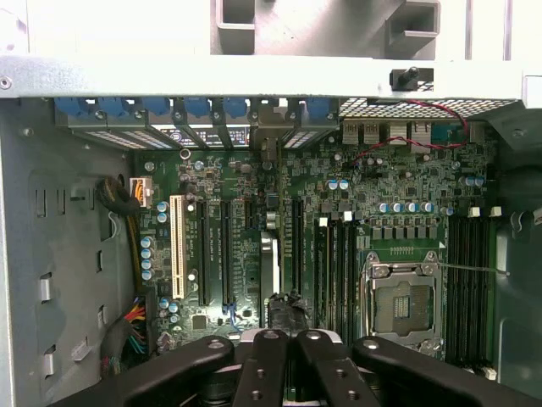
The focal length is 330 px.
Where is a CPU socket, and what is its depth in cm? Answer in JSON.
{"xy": [400, 292], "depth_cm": 30.1}
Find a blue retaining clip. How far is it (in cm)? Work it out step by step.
Position in the image: (196, 107)
Edge pixels: (185, 107), (209, 107)
Size in the image = 209 - 185 = 24 px
Real size ≈ 1.2 cm
Depth = focal length · real size / size in the image = 330 · 1.2 / 24 = 16.5 cm
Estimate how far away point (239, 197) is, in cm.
29.0
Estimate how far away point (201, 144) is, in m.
0.262
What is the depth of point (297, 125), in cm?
18.2
